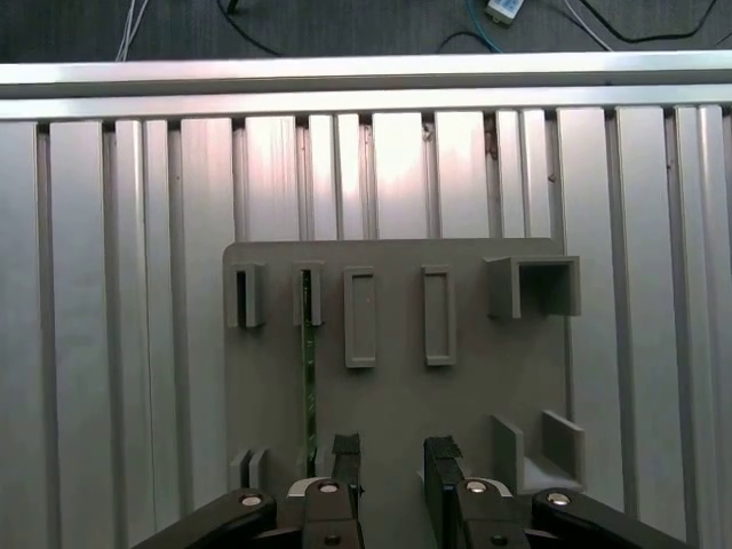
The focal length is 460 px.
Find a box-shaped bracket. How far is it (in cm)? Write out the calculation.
Position in the image: (544, 280)
Edge pixels: (489, 289), (579, 283)
Apparent size = √((579 − 489)² + (289 − 283)²) = 90 px
Actual size ≈ 4.9 cm
Distance from the camera = focal length × actual size / apparent size = 460 × 4.9 / 90 = 25.0 cm
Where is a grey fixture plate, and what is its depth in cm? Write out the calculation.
Position in the image: (488, 366)
Edge pixels: (227, 393), (565, 393)
Apparent size = 565 − 227 = 338 px
Actual size ≈ 20.6 cm
Distance from the camera = focal length × actual size / apparent size = 460 × 20.6 / 338 = 28.0 cm
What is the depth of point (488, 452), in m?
0.274
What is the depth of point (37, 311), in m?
0.272
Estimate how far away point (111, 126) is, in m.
0.284
